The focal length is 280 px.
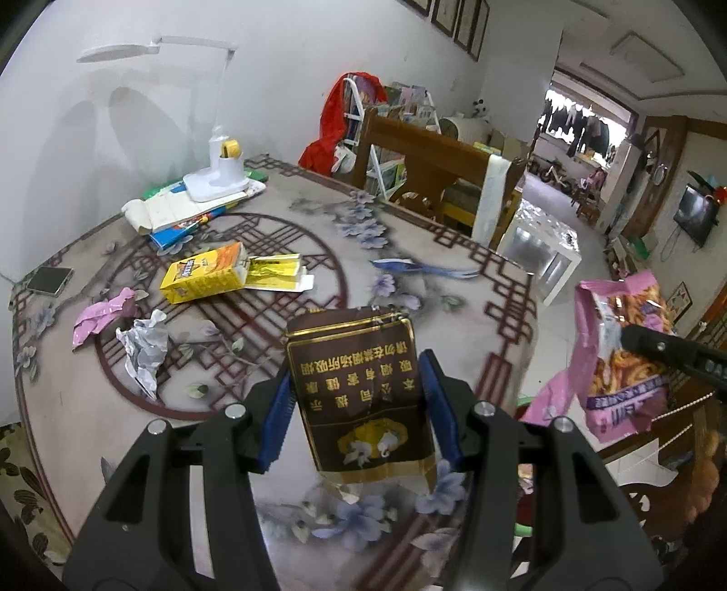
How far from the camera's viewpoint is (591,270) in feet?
7.37

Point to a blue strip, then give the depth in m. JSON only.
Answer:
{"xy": [418, 268], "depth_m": 0.490}

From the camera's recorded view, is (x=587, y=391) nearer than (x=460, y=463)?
No

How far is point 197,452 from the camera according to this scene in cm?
6.0

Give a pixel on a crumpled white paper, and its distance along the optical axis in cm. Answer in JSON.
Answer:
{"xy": [145, 350], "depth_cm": 23.9}

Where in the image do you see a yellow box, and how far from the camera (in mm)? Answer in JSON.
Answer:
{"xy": [204, 273], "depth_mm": 324}

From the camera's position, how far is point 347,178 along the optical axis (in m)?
1.15

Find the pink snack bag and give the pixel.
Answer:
[622, 355]

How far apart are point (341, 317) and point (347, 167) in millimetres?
1110

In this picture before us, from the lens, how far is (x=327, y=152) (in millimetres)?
1036

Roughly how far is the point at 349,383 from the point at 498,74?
12.620 ft

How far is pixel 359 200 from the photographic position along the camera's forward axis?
654 millimetres

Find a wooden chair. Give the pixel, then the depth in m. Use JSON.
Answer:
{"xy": [422, 155], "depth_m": 0.616}

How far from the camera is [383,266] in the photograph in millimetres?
478

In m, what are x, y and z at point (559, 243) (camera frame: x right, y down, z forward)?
(1.266, -0.265, 1.448)

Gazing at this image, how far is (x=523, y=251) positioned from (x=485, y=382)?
89.24 inches

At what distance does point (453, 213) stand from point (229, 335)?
193.8 cm

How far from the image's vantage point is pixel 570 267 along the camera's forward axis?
4.743 feet

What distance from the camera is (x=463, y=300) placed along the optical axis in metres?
0.45

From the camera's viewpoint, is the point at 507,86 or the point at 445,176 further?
the point at 507,86

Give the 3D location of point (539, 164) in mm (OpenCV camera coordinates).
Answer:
(3659, -2483, 4500)

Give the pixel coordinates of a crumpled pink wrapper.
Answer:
[104, 314]

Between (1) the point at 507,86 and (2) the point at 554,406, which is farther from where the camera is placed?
(1) the point at 507,86
